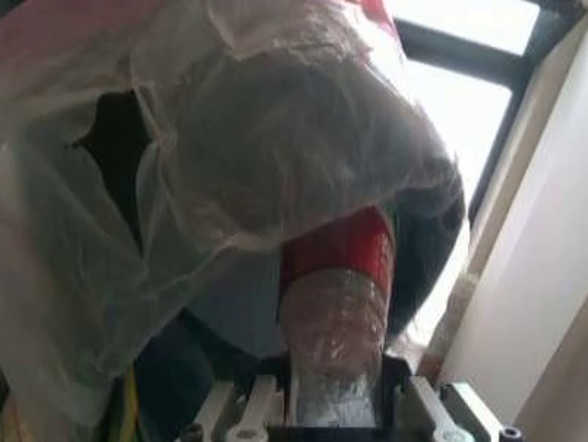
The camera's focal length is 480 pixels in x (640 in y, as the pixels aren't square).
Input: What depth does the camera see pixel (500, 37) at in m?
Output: 2.90 m
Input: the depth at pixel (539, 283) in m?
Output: 2.65 m
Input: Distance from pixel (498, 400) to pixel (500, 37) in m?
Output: 1.67 m
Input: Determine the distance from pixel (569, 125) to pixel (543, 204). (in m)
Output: 0.36 m
